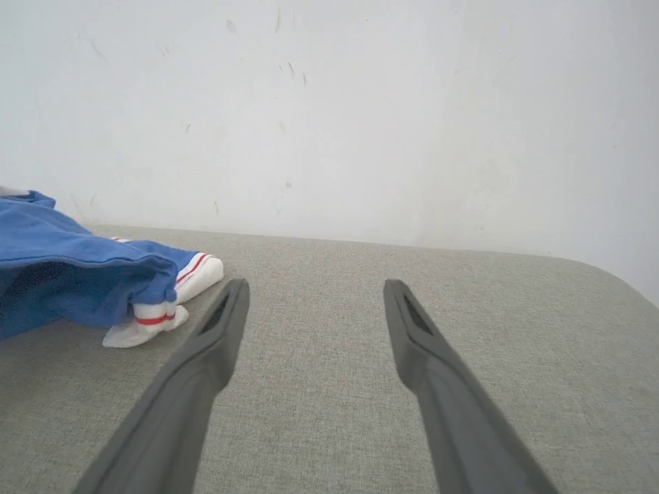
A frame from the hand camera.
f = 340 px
Work out which of the spot at [16, 252] and the spot at [169, 311] is closer to the camera. Tell me briefly. -> Should be the spot at [16, 252].
Between the spot at [438, 297] and the spot at [16, 252], what's the distance, in meters? No need to be exact. Tell me briefly. -> It's about 0.33 metres.
How much further from the camera does the spot at [438, 297] appear to be than the spot at [473, 462], in meters? No need to be exact. Tell me briefly. -> By about 0.29 metres.
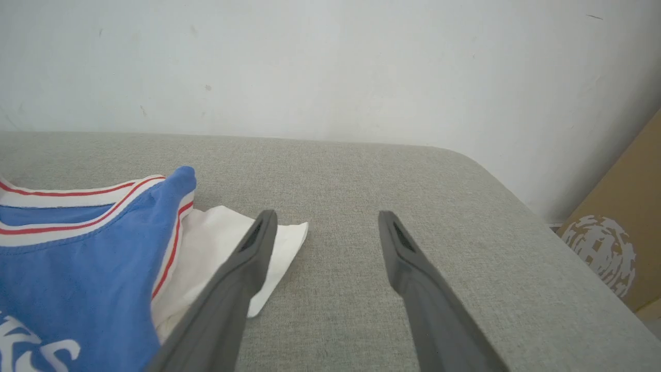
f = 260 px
Work out which of the spot at [204, 227] and the spot at [541, 171] is closer to the camera. Tell me briefly. -> Should be the spot at [204, 227].
Between the spot at [541, 171] and the spot at [454, 24], what's the distance, in meters? No need to be exact. Tell me briefly. -> It's about 0.45 metres.
How much further from the camera does the spot at [454, 24] appear to be than the spot at [345, 170], in meters? No need to be exact. Tell me briefly. -> By about 0.09 metres.
